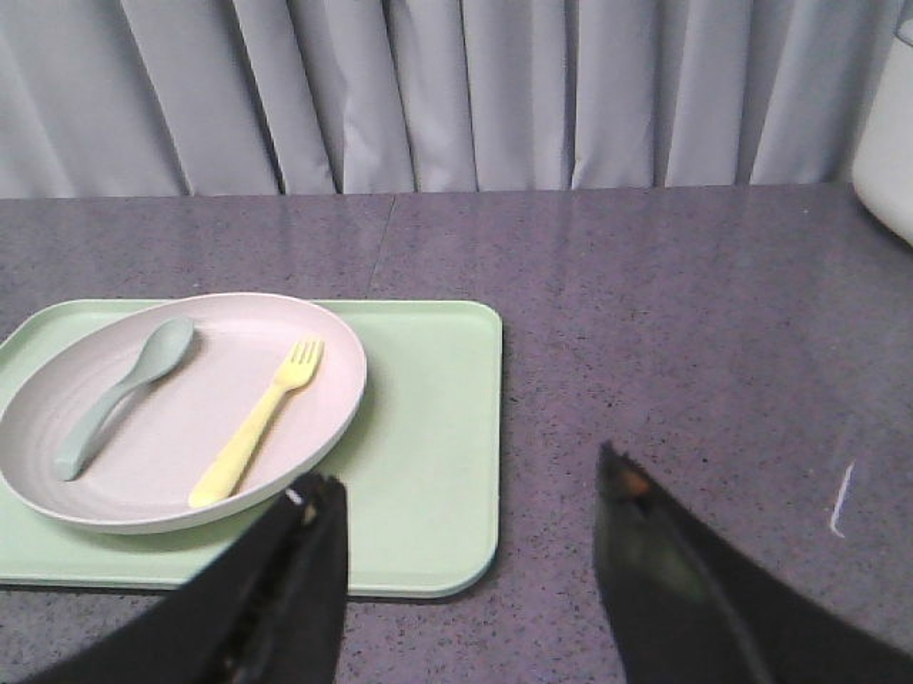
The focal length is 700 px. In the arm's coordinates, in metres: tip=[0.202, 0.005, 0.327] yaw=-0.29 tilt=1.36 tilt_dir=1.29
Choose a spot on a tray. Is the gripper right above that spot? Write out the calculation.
Tray: pixel (417, 459)
Spot straight below the gripper: below the image
Error right in the image ≈ -0.043 m
Error up in the image ≈ 0.235 m
Image right, in the arm's axes = (cos(yaw), sin(yaw)) = (cos(-0.29), sin(-0.29)) = (0.958, -0.286)
Image up, in the arm's axes = (-sin(yaw), cos(yaw)) = (0.286, 0.958)
Move = error right × image right + error up × image up = -0.043 × (0.958, -0.286) + 0.235 × (0.286, 0.958) = (0.026, 0.237) m
Goal = tip + move = (0.202, 0.005) + (0.026, 0.237) = (0.228, 0.242) m
Distance to move = √(0.026² + 0.237²) = 0.238 m
Lined up (within 0.02 m)? 0.238 ≥ 0.02, so no
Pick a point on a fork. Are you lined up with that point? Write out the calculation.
Fork: pixel (223, 473)
Spot straight below the gripper: below the image
Error right in the image ≈ -0.155 m
Error up in the image ≈ 0.221 m
Image right, in the arm's axes = (cos(yaw), sin(yaw)) = (cos(-0.29), sin(-0.29)) = (0.958, -0.286)
Image up, in the arm's axes = (-sin(yaw), cos(yaw)) = (0.286, 0.958)
Move = error right × image right + error up × image up = -0.155 × (0.958, -0.286) + 0.221 × (0.286, 0.958) = (-0.085, 0.256) m
Goal = tip + move = (0.202, 0.005) + (-0.085, 0.256) = (0.117, 0.261) m
Distance to move = √((-0.085)² + 0.256²) = 0.270 m
Lined up (within 0.02 m)? 0.270 ≥ 0.02, so no
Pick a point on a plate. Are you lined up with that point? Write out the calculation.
Plate: pixel (166, 433)
Spot straight below the gripper: below the image
Error right in the image ≈ -0.205 m
Error up in the image ≈ 0.265 m
Image right, in the arm's axes = (cos(yaw), sin(yaw)) = (cos(-0.29), sin(-0.29)) = (0.958, -0.286)
Image up, in the arm's axes = (-sin(yaw), cos(yaw)) = (0.286, 0.958)
Move = error right × image right + error up × image up = -0.205 × (0.958, -0.286) + 0.265 × (0.286, 0.958) = (-0.121, 0.312) m
Goal = tip + move = (0.202, 0.005) + (-0.121, 0.312) = (0.081, 0.317) m
Distance to move = √((-0.121)² + 0.312²) = 0.335 m
Lined up (within 0.02 m)? 0.335 ≥ 0.02, so no
